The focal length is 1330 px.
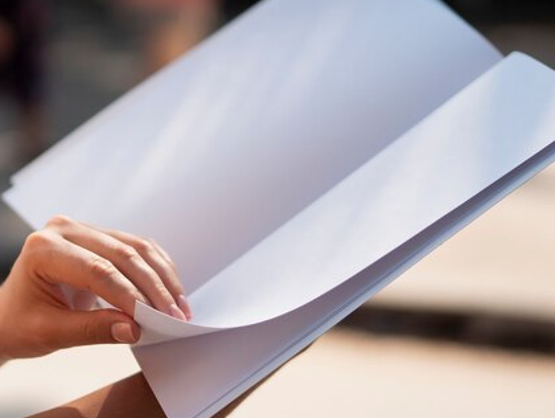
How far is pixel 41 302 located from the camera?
125 cm

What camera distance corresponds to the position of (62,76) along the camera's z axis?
9889 mm

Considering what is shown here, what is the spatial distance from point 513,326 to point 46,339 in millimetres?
3451

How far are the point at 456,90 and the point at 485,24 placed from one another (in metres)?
10.8

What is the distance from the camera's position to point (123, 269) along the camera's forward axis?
3.79ft

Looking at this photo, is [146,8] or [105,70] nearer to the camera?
[146,8]

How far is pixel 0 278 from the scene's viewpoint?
5.15 meters

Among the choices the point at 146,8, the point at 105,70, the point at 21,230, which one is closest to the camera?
the point at 21,230

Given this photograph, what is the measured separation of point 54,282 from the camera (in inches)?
48.2

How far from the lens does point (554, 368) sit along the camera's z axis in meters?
4.32

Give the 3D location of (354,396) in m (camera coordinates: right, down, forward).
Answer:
(0.24, 0.57, 4.07)

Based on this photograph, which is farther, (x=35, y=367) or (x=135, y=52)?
(x=135, y=52)

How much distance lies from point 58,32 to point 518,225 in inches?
289

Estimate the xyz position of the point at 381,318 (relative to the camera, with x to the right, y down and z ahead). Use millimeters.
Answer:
(371, 389, 4753)

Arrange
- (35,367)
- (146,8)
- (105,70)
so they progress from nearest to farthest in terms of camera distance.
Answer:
(35,367) → (146,8) → (105,70)

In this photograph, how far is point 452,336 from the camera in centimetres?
460

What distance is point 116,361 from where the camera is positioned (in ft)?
14.1

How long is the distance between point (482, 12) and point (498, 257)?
307 inches

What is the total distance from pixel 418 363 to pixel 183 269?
309cm

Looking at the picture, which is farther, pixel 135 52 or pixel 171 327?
pixel 135 52

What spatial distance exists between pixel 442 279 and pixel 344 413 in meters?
1.10

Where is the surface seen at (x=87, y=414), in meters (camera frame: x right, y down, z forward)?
(-0.16, 0.18, 1.16)

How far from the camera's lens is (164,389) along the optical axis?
1162mm
